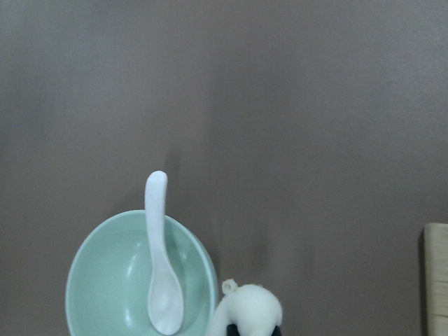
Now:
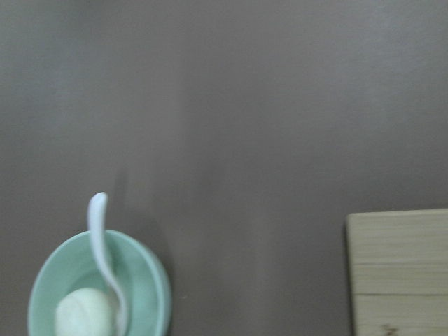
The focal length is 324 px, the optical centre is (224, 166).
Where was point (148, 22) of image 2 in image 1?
out of view
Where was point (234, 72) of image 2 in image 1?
[350, 36]
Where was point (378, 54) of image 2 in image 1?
out of view
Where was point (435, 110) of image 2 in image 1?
out of view
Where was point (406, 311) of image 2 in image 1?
out of view
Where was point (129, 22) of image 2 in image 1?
out of view
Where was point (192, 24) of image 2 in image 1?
out of view
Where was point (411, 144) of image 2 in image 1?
out of view
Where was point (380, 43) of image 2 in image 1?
out of view
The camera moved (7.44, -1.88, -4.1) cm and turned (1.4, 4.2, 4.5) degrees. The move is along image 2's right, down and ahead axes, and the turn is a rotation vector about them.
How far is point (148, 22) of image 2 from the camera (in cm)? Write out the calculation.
In image 1: out of view, so can't triangulate
Depth ≈ 39.7 cm
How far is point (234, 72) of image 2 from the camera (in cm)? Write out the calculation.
In image 1: (350, 36)
Lens distortion: small
With the camera's turn undone = (350, 36) rotated by (-1.4, -4.2, -4.5) degrees = (313, 40)
Shift in x = 313 − 234 = 79 px
Pixels from centre = 313 − 224 = 89 px
Depth = (focal length × move right − pixels from centre × move ahead) / shift = (324 × 7.44 − 89 × (-4.1)) / 79 = (2410.56 − (-364.9)) / 79 = 2775.46 / 79 = 35.1 cm
